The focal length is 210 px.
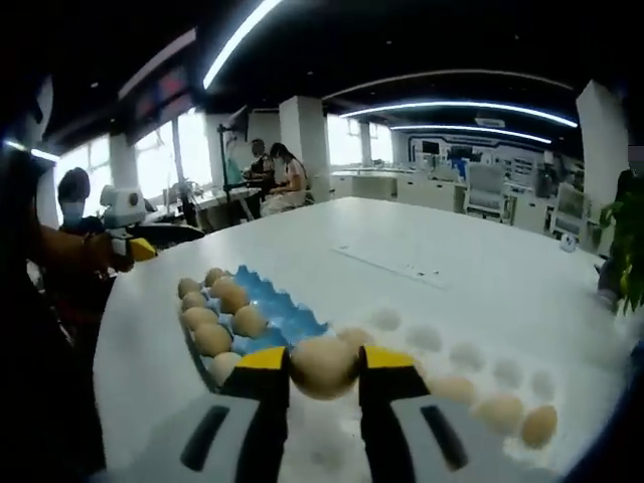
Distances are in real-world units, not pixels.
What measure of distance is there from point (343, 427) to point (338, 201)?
995 mm

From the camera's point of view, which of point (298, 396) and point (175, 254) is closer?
point (298, 396)

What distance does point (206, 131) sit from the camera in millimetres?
3339

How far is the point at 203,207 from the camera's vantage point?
1806 mm

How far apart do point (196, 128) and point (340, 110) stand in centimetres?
365.3

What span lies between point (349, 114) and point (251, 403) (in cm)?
625.5

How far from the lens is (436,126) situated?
198.32 inches

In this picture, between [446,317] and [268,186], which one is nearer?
[446,317]

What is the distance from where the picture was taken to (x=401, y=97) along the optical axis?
3.711 m

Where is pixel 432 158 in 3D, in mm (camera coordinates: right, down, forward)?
(2816, -2366, 4684)

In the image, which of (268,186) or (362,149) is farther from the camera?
(362,149)

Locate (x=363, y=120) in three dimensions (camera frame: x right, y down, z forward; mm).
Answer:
(1205, -3990, 5632)

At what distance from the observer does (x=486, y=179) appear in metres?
1.649

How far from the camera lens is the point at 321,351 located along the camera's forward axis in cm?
10.2

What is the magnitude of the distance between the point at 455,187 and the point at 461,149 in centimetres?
315.5

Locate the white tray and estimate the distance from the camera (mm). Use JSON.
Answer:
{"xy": [458, 367], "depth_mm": 143}

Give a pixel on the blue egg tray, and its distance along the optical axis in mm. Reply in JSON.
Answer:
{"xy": [270, 307], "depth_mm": 262}

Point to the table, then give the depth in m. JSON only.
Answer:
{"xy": [403, 252], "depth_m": 0.452}

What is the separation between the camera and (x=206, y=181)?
11.922ft

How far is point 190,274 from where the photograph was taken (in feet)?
1.361
